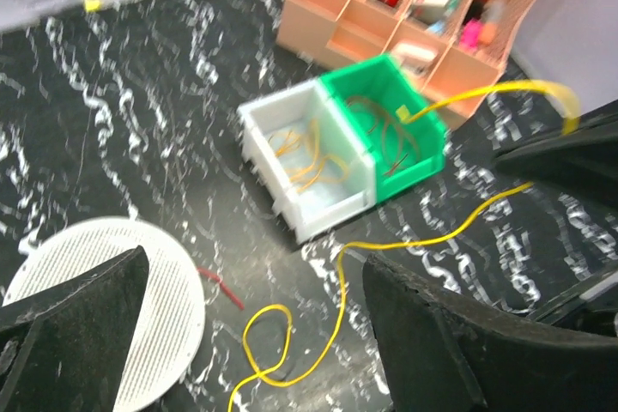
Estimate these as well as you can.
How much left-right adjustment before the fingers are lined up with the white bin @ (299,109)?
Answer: right: 6.0 cm
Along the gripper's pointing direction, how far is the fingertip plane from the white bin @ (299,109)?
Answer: 36.3 cm
